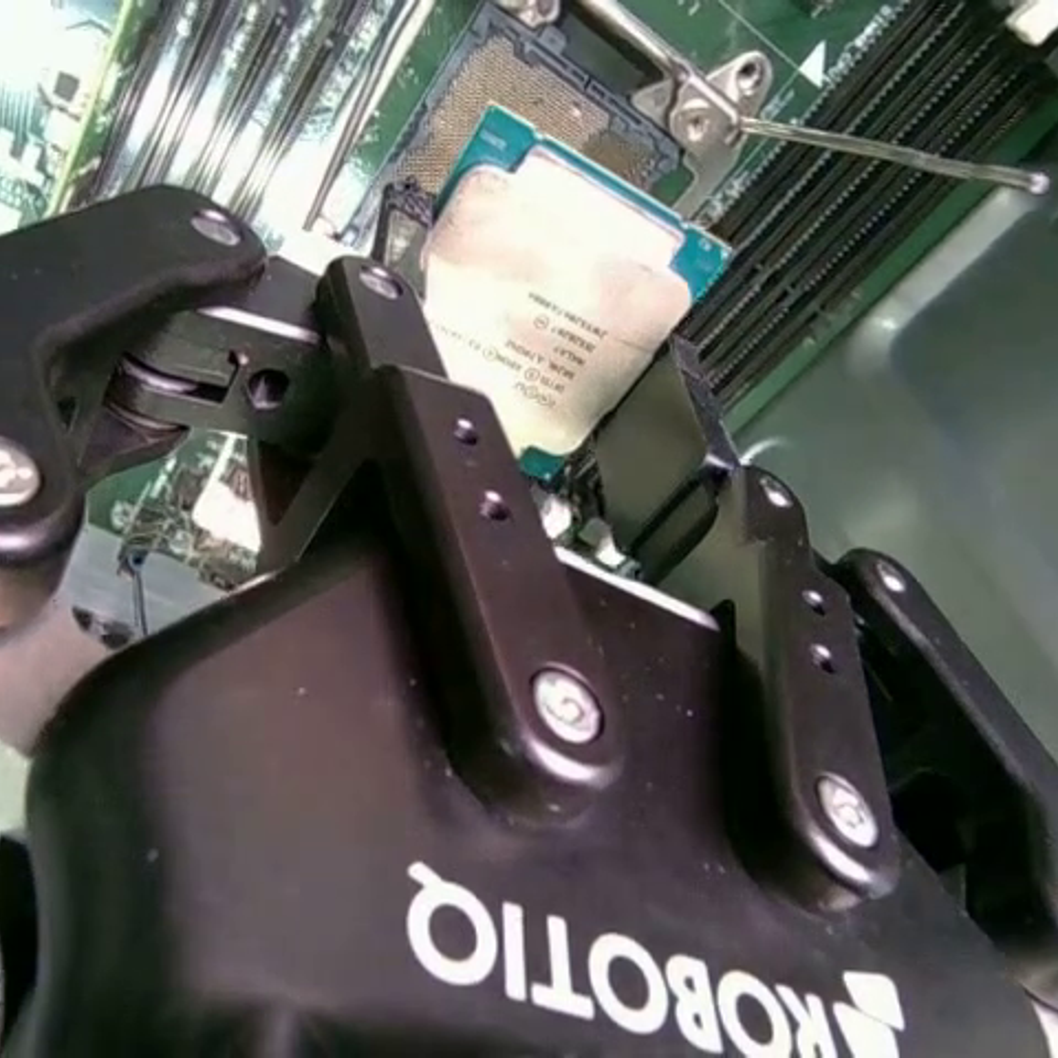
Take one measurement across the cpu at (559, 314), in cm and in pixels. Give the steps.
Real span ≈ 4.3 cm
Opposite edges: (428, 232), (642, 366)
Apparent span = √((642 - 428)² + (366 - 232)²) = 252 px
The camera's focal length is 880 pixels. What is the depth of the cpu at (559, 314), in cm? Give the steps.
Distance from the camera = focal length · real span / apparent span = 880 · 4.3 / 252 = 15.0 cm
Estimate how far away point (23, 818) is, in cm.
6.9
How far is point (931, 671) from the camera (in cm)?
11.6
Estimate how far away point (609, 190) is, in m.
0.138
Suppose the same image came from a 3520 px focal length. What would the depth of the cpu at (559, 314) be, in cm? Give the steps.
Distance from the camera = focal length · real span / apparent span = 3520 · 4.3 / 252 = 60.1 cm
